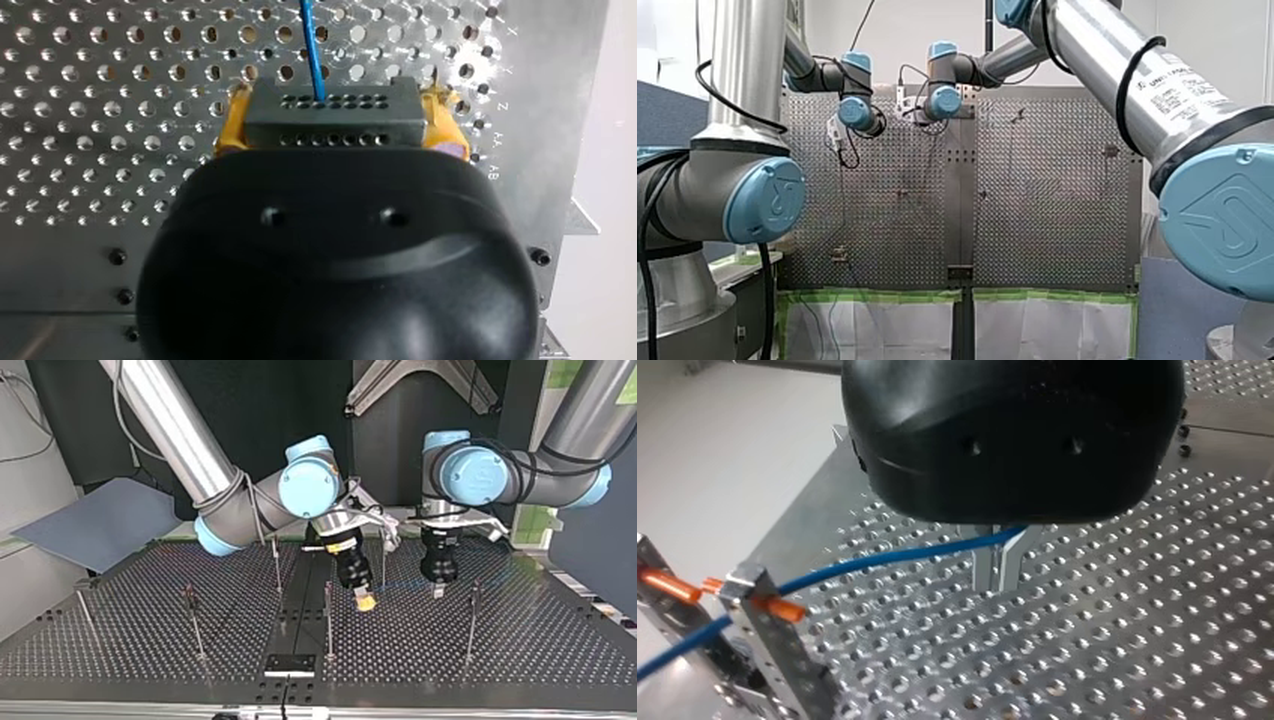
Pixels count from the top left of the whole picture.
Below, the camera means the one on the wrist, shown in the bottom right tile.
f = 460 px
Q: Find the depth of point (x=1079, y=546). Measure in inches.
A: Estimated at 12.2 inches.
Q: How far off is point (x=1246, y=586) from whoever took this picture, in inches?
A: 11.3 inches from the camera.
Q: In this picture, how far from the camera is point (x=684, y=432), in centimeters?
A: Somewhere near 148.3 centimeters.
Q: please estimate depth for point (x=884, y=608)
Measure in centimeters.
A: About 27.9 centimeters from the camera.
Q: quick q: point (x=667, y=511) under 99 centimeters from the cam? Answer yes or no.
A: No.
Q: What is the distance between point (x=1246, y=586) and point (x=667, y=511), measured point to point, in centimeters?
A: About 135.9 centimeters, straight-line.
